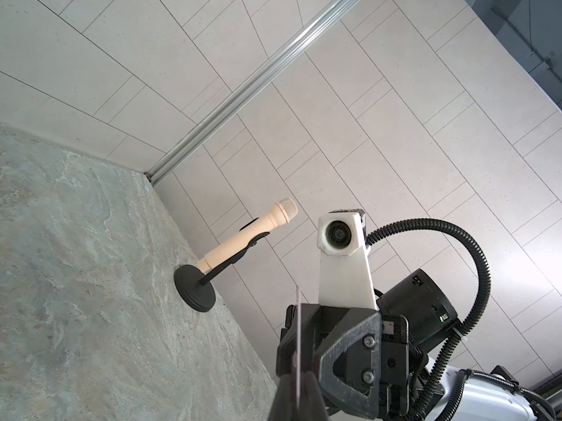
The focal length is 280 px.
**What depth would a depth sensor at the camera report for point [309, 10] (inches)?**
~30.4 inches

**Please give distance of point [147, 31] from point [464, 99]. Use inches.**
~29.0 inches

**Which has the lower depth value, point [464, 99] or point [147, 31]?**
Point [147, 31]

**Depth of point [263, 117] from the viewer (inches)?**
~32.6 inches

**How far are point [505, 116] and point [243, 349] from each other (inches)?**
~33.2 inches

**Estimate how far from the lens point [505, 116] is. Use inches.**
~26.9 inches

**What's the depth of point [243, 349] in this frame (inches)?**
~26.0 inches

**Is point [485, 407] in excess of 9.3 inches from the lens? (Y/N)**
Y

